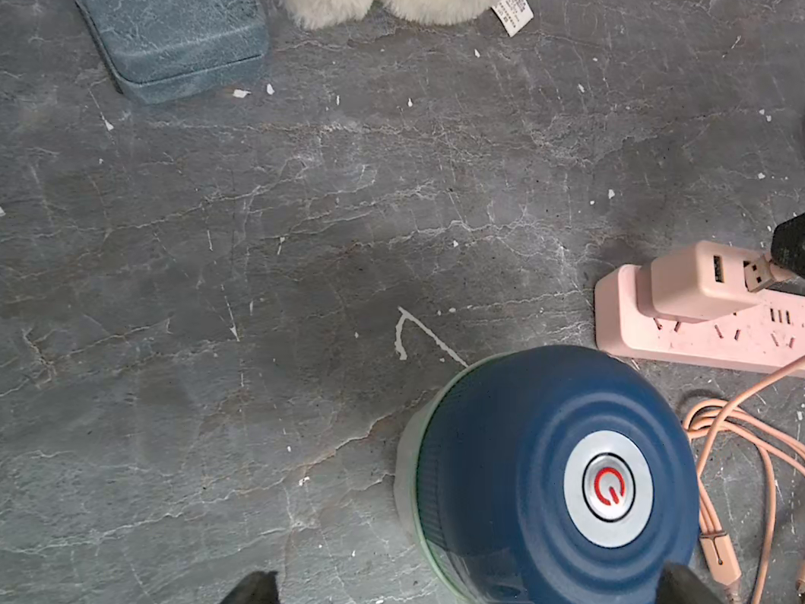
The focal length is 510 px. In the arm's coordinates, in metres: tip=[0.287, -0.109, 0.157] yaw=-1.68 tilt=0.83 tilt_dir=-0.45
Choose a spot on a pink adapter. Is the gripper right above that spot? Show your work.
Pink adapter: pixel (693, 309)
Going straight down, the gripper lands at: (353, 534)
Error right in the image ≈ 0.151 m
Error up in the image ≈ 0.095 m
Image right, in the arm's axes = (cos(yaw), sin(yaw)) = (cos(-1.68), sin(-1.68)) = (-0.109, -0.994)
Image up, in the arm's axes = (-sin(yaw), cos(yaw)) = (0.994, -0.109)
Move = error right * image right + error up * image up = 0.151 * (-0.109, -0.994) + 0.095 * (0.994, -0.109) = (0.078, -0.160) m
New position = tip + move = (0.287, -0.109) + (0.078, -0.160) = (0.365, -0.269) m
Length of the move = sqrt(0.078^2 + (-0.160)^2) = 0.178 m
Lined up (within 0.02 m)? 0.178 >= 0.02, so no
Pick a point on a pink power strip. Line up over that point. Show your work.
Pink power strip: pixel (765, 335)
Going straight down, the gripper lands at: (353, 534)
Error right in the image ≈ 0.226 m
Error up in the image ≈ 0.095 m
Image right, in the arm's axes = (cos(yaw), sin(yaw)) = (cos(-1.68), sin(-1.68)) = (-0.109, -0.994)
Image up, in the arm's axes = (-sin(yaw), cos(yaw)) = (0.994, -0.109)
Move = error right * image right + error up * image up = 0.226 * (-0.109, -0.994) + 0.095 * (0.994, -0.109) = (0.070, -0.235) m
New position = tip + move = (0.287, -0.109) + (0.070, -0.235) = (0.357, -0.344) m
Length of the move = sqrt(0.070^2 + (-0.235)^2) = 0.245 m
Lined up to begin with (within 0.02 m)? 0.245 >= 0.02, so no
